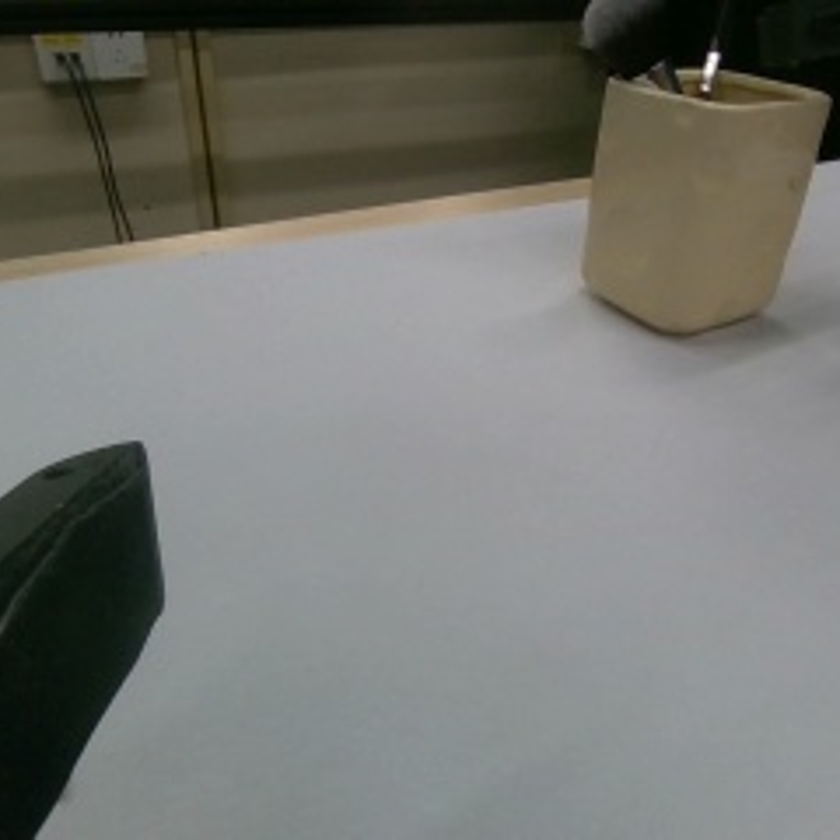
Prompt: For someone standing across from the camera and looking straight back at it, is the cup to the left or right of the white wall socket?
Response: Left.

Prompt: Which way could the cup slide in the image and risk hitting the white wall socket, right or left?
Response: Left.

